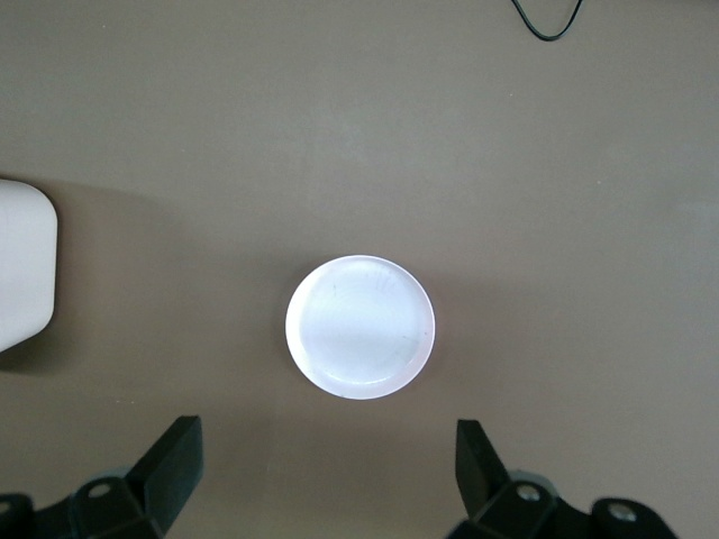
estimated 3D distance, the pale pink plate located at (360, 326) to the white box located at (23, 264) (cm)	39
the pale pink plate_width (cm)	19
the pale pink plate depth (from camera) (cm)	55
